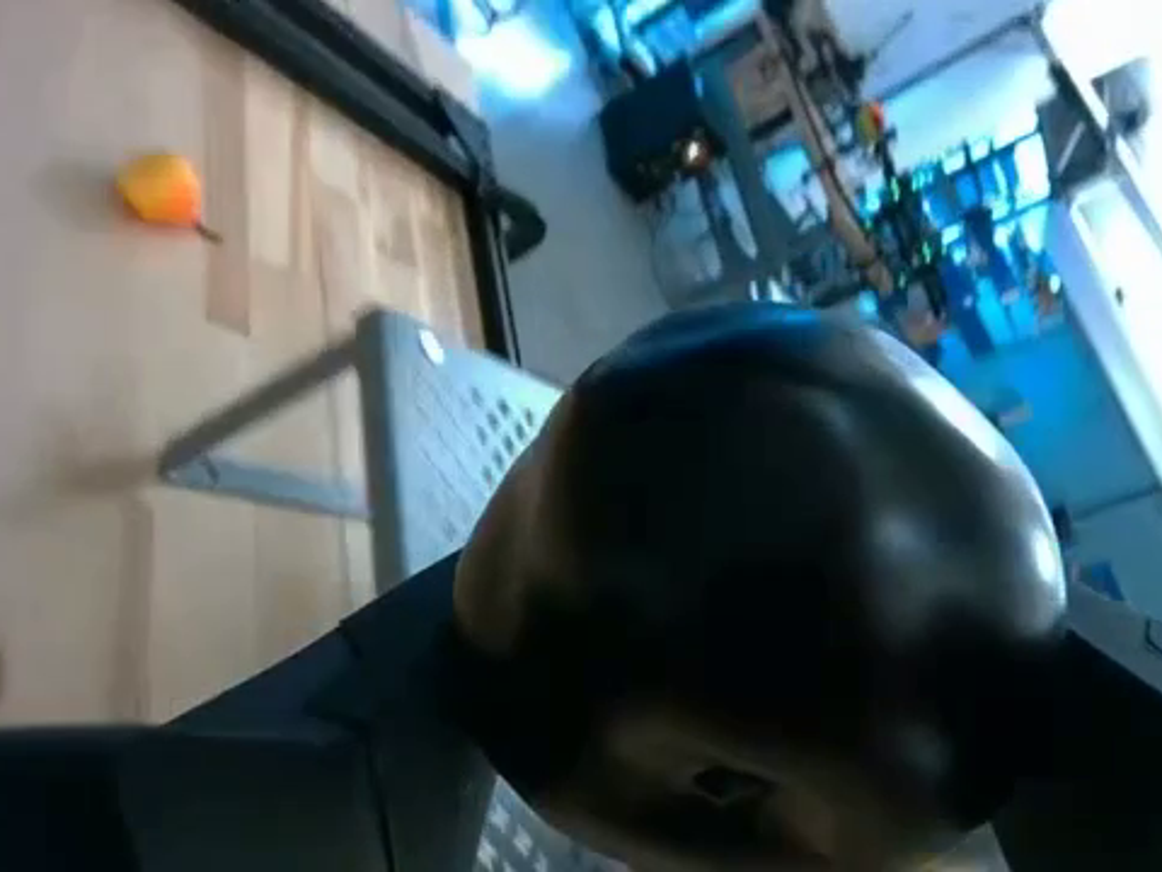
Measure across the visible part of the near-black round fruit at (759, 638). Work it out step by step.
True size ≈ 6.0 cm
Edges: (521, 790), (1026, 470)
Size in pixels = √((1026 - 521)² + (790 - 470)²) = 598 px
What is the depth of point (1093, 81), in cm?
387.0
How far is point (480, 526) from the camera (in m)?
0.087
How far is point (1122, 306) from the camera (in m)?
3.875
